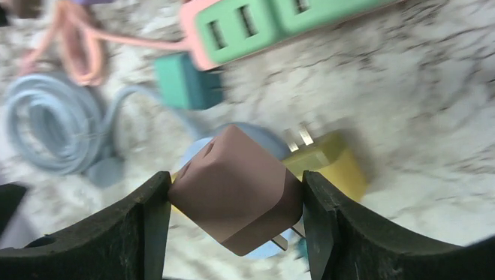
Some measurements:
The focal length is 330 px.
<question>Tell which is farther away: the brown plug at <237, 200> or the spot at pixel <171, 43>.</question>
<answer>the spot at pixel <171, 43></answer>
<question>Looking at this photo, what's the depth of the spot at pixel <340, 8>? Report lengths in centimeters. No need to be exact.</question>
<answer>11cm</answer>
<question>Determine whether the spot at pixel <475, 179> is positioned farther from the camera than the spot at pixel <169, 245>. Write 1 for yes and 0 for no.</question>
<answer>0</answer>
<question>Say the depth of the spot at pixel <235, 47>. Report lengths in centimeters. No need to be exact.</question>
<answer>14cm</answer>
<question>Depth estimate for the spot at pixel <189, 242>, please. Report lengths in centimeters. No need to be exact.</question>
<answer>37cm</answer>
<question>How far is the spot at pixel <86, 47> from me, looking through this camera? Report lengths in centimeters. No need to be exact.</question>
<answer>33cm</answer>
